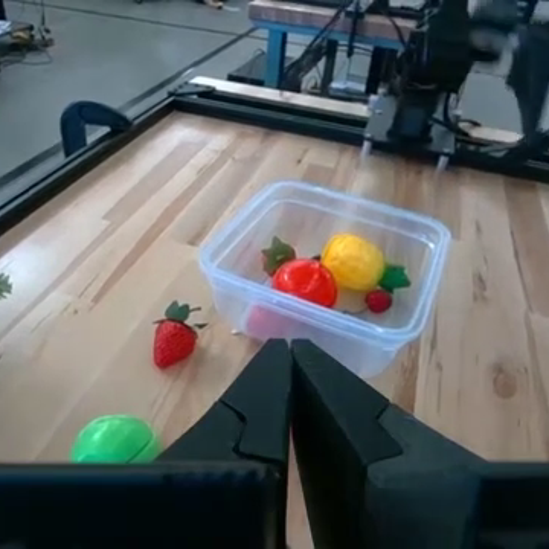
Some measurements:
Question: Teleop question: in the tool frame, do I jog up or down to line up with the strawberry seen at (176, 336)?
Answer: down

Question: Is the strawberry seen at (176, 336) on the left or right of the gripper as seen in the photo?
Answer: left

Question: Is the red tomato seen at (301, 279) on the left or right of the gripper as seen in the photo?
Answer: right

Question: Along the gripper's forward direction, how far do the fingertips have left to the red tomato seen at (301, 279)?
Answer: 0.271m

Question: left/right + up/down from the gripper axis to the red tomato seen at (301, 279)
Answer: right: 0.027m and down: 0.078m

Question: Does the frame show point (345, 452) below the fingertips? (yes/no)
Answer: yes

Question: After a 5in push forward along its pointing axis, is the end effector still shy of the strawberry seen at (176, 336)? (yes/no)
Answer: yes

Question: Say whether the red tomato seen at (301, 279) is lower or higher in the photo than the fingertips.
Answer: higher

